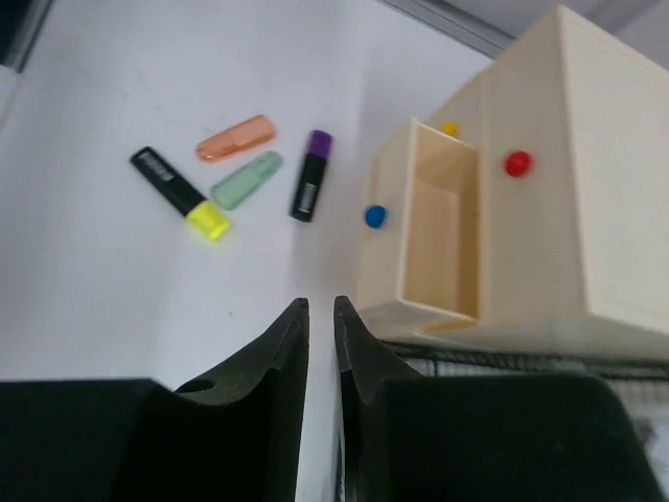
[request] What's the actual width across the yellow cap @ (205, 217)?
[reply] 3.4 cm
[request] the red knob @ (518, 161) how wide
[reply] 1.7 cm
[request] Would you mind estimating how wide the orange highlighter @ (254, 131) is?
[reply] 2.5 cm
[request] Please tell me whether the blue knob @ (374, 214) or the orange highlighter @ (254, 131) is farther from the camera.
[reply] the orange highlighter
